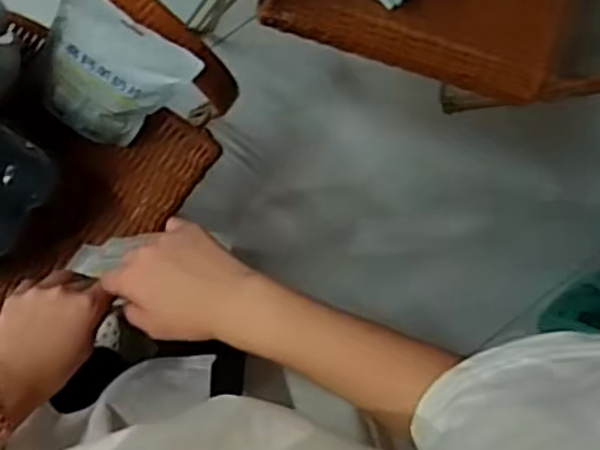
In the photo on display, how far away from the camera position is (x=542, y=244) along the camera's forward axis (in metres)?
1.63

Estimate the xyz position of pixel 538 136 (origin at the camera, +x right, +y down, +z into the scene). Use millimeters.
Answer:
(487, -186, 1602)

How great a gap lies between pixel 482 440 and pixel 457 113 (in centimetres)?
123.0

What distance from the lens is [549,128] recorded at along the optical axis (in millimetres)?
1594

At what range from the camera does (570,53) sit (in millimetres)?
1591

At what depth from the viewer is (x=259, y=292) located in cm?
48.7

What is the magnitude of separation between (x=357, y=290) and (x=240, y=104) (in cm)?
44.1

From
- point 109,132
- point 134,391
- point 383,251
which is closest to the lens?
point 134,391

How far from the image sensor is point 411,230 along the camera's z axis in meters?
1.56

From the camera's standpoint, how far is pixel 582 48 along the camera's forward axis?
158.1 cm

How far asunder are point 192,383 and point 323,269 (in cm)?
92.7

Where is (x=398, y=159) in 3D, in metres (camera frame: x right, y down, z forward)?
(0.194, -0.133, 1.536)

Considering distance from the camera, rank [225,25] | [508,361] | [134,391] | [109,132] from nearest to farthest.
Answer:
[508,361], [134,391], [109,132], [225,25]

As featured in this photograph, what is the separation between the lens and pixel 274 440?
430 millimetres

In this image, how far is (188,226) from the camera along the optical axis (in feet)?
1.82

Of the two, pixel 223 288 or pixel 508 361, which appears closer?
pixel 508 361

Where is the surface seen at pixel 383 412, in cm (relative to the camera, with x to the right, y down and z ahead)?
(4.8, 11.0, 45.6)

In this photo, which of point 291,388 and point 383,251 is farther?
point 383,251

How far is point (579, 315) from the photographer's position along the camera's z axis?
1.56m

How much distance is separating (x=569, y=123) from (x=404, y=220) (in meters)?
0.39

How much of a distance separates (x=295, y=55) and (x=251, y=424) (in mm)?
1113

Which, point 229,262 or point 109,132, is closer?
point 229,262

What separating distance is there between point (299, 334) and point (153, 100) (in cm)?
45.5
